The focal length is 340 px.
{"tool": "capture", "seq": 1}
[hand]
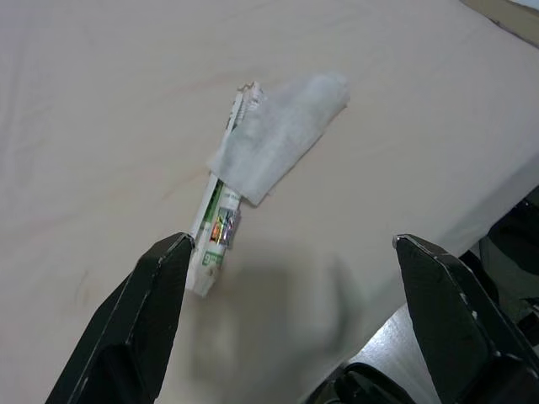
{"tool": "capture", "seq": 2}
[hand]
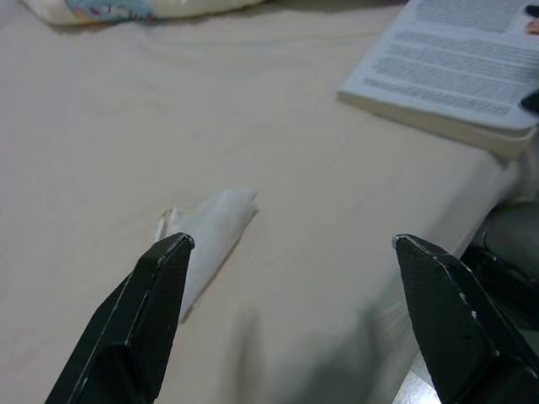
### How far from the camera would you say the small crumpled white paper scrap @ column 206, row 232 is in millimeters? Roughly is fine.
Roughly 260 millimetres.

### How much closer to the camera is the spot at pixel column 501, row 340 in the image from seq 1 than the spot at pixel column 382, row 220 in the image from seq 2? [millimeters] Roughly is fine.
171 millimetres.

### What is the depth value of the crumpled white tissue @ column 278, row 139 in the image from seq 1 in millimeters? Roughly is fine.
Roughly 245 millimetres.

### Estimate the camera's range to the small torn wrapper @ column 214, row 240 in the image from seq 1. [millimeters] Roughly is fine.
Roughly 226 millimetres.

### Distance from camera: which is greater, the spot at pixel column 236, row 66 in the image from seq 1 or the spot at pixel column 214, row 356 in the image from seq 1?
The spot at pixel column 236, row 66 in the image from seq 1.

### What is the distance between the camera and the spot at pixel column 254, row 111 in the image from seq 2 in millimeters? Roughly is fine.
Roughly 330 millimetres.

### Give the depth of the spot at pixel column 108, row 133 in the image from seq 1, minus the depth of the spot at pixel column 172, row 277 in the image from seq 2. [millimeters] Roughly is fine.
180 millimetres.

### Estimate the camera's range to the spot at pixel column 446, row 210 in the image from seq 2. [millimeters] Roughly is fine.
Roughly 238 millimetres.

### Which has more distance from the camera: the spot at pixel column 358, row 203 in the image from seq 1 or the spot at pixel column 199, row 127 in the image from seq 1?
The spot at pixel column 199, row 127 in the image from seq 1.

